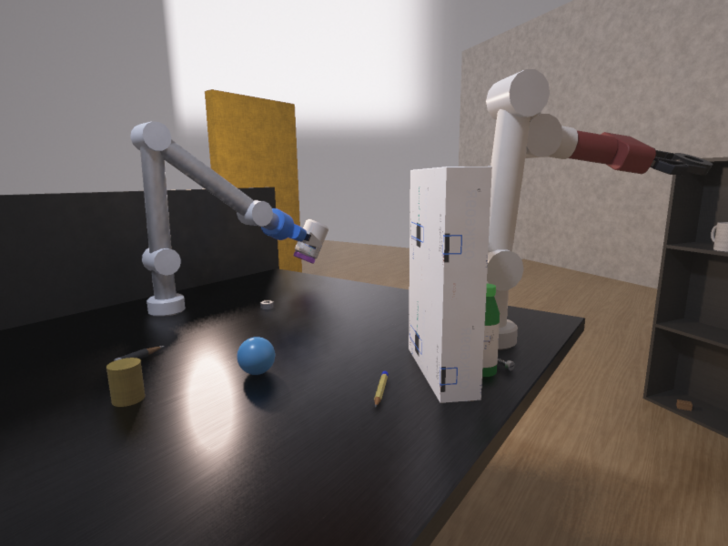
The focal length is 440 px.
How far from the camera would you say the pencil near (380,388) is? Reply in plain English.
The pencil near (380,388) is at a depth of 60.1 cm.
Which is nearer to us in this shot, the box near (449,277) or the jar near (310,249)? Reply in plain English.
Between the box near (449,277) and the jar near (310,249), the one more in the foreground is the box.
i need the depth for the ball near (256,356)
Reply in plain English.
Looking through the camera, the ball near (256,356) is about 64.0 cm away.
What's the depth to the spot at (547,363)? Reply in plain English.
From the viewpoint of this photo, the spot at (547,363) is 69.4 cm away.
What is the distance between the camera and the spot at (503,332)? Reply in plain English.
Along the camera's viewing axis, the spot at (503,332) is 74.2 cm out.
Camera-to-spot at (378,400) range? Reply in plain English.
Measured from the camera, the spot at (378,400) is 57.0 cm away.
